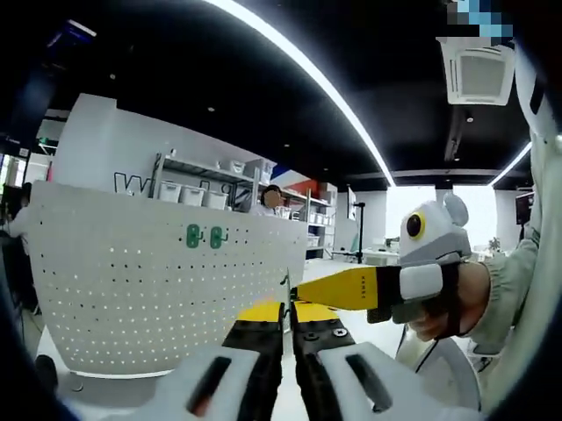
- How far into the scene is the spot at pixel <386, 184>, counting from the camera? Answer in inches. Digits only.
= 205.6
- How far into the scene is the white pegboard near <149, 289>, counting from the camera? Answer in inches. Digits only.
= 9.4
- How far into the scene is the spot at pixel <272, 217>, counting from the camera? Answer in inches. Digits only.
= 18.5
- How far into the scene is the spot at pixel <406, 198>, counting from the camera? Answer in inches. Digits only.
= 192.0
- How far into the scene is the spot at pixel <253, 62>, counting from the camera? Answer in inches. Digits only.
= 61.8
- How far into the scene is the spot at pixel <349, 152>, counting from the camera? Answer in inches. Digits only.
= 149.9
